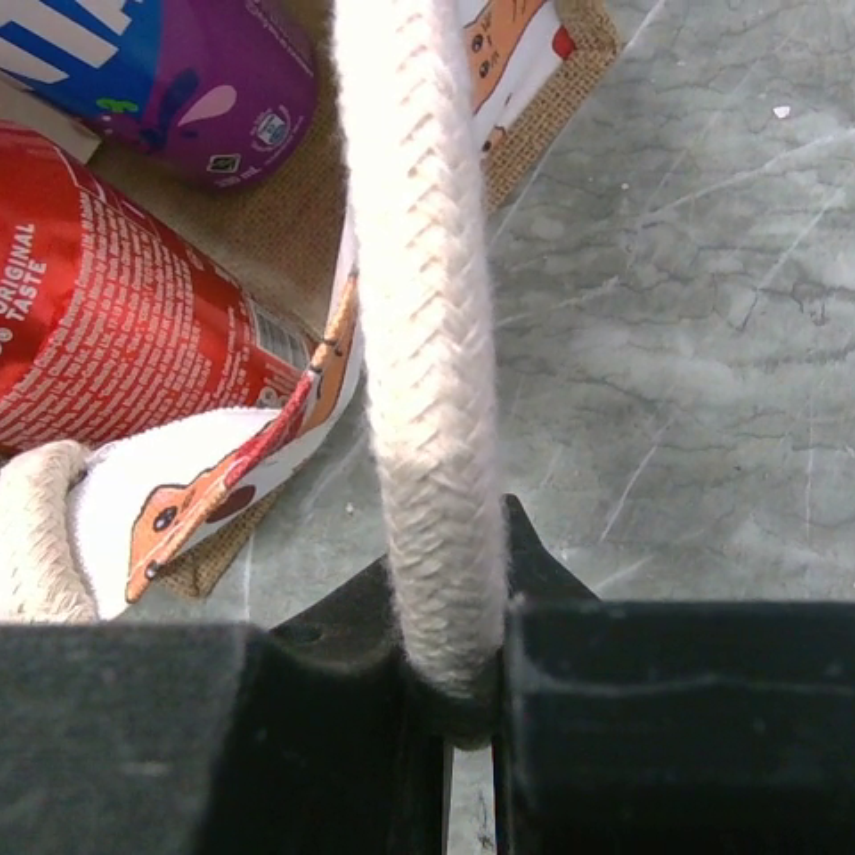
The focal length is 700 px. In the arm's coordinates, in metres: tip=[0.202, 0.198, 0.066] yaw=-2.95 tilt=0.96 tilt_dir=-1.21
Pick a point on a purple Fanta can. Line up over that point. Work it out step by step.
Purple Fanta can: at (203, 84)
Going straight down, the gripper lands at: (542, 491)
Error right in the picture ≈ -0.080 m
Error up in the picture ≈ 0.105 m
Picture right, in the arm's axes = (cos(yaw), sin(yaw)) = (cos(-2.95), sin(-2.95)) = (-0.982, -0.190)
Picture up, in the arm's axes = (-sin(yaw), cos(yaw)) = (0.190, -0.982)
Move = error right * picture right + error up * picture up = -0.080 * (-0.982, -0.190) + 0.105 * (0.190, -0.982) = (0.099, -0.088) m
Goal = tip + move = (0.202, 0.198) + (0.099, -0.088) = (0.301, 0.110) m
Distance to move = sqrt(0.099^2 + (-0.088)^2) = 0.132 m
Lined up to begin with (within 0.02 m)? 0.132 >= 0.02, so no
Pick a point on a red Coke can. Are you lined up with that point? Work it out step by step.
Red Coke can: at (81, 325)
Going straight down, the gripper lands at: (542, 491)
Error right in the picture ≈ -0.066 m
Error up in the picture ≈ 0.032 m
Picture right, in the arm's axes = (cos(yaw), sin(yaw)) = (cos(-2.95), sin(-2.95)) = (-0.982, -0.190)
Picture up, in the arm's axes = (-sin(yaw), cos(yaw)) = (0.190, -0.982)
Move = error right * picture right + error up * picture up = -0.066 * (-0.982, -0.190) + 0.032 * (0.190, -0.982) = (0.071, -0.019) m
Goal = tip + move = (0.202, 0.198) + (0.071, -0.019) = (0.273, 0.179) m
Distance to move = sqrt(0.071^2 + (-0.019)^2) = 0.073 m
Lined up (within 0.02 m)? 0.073 >= 0.02, so no
